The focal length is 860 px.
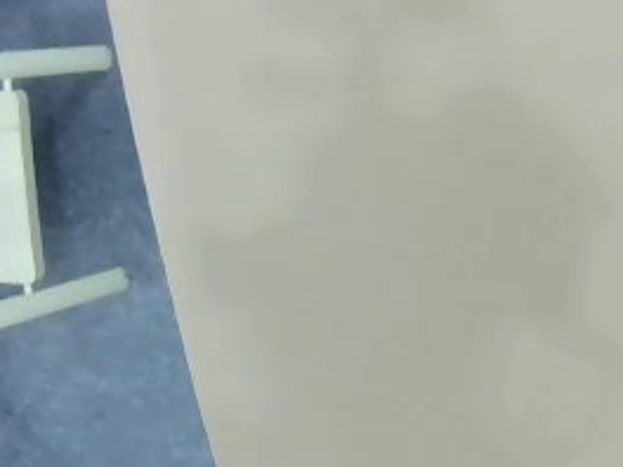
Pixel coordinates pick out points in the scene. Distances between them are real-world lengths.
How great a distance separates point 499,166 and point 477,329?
6.9 centimetres

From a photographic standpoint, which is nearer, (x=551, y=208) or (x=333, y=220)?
(x=551, y=208)

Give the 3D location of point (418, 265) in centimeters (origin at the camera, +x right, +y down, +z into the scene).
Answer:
(4.4, 1.3, 34.9)

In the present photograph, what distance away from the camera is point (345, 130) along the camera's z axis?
1.131ft

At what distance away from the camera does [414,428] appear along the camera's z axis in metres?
0.368

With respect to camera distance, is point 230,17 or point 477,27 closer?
point 477,27

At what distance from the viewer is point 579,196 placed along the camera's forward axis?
1.052 feet

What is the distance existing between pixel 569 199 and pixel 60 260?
1224 millimetres

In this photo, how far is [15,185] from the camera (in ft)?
3.929

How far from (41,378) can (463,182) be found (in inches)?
52.25

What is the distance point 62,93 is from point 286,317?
1.082 m

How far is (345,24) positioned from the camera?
13.16 inches

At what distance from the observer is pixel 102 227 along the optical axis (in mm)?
1378

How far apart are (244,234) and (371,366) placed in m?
0.080

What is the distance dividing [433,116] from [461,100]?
0.043ft

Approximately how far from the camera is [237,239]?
1.223ft

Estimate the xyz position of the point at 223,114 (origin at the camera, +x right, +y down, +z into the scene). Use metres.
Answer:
(-0.038, -0.051, 0.361)

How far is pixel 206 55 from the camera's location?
0.357m

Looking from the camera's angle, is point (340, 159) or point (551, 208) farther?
point (340, 159)

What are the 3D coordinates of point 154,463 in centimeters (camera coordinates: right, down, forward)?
(-28.1, 40.3, 146.1)

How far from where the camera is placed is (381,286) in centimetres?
35.7
